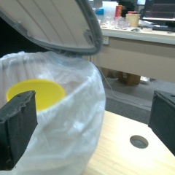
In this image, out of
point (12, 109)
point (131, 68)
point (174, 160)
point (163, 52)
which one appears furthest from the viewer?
point (131, 68)

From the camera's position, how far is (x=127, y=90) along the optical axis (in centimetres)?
198.9

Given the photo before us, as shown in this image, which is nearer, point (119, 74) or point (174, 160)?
point (174, 160)

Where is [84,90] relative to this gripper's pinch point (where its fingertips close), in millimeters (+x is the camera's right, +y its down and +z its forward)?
(-6, -2, 89)

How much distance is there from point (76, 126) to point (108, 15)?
6.050 ft

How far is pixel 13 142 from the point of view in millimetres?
66

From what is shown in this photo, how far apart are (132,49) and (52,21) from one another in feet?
4.578

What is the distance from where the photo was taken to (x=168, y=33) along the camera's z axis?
56.36 inches

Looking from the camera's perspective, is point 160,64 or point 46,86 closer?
point 46,86

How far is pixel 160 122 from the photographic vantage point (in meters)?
0.090

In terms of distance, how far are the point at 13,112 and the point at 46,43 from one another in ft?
0.879

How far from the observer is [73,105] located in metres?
0.182

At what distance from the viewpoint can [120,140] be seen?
0.445 metres

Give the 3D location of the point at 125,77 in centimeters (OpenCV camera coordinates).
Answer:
(48.9, -12.6, 207.5)

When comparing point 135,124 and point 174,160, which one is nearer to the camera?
point 174,160

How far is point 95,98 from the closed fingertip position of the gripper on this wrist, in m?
0.111

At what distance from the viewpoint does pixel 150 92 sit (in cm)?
198.3

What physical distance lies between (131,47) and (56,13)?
1.408 meters

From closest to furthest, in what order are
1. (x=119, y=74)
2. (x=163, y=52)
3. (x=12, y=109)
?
(x=12, y=109), (x=163, y=52), (x=119, y=74)

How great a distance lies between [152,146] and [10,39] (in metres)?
1.127

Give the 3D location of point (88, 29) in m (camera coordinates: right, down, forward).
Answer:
(0.001, -0.081, 0.221)

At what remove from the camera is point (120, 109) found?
5.464 feet

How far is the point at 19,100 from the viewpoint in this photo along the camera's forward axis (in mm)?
81

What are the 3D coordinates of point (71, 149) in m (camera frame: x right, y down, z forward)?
(-0.020, 0.073, 0.185)

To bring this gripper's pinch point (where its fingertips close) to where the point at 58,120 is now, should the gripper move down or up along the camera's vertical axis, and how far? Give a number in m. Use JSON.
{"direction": "down", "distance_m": 0.028}

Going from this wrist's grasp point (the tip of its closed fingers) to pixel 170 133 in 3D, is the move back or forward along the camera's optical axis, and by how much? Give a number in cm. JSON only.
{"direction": "back", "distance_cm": 3.0}
